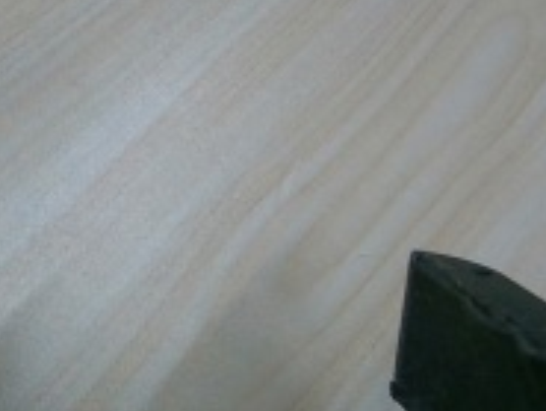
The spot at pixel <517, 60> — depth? Roughly 17.7 centimetres.
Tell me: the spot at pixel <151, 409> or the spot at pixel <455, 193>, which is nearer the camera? The spot at pixel <151, 409>.
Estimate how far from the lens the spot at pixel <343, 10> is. Roughly 16.8 centimetres.
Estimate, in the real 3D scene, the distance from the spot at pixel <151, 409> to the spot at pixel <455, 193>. Roughly 8.3 centimetres.
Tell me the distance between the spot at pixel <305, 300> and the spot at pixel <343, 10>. Roughly 7.7 centimetres.
